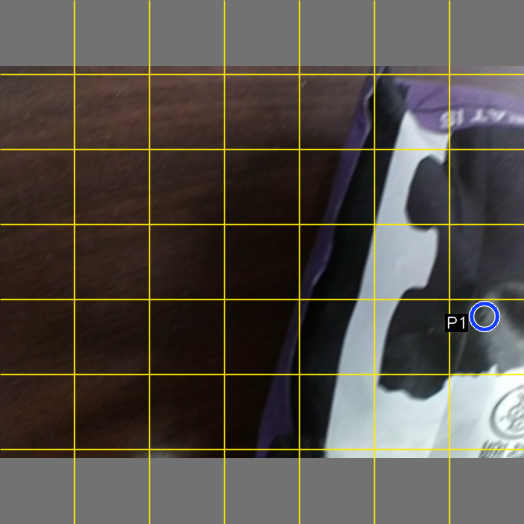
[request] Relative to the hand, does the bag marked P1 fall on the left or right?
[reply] right
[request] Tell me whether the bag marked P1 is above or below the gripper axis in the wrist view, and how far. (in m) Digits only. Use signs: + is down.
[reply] -0.041
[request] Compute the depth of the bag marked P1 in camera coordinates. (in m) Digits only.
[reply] 0.080
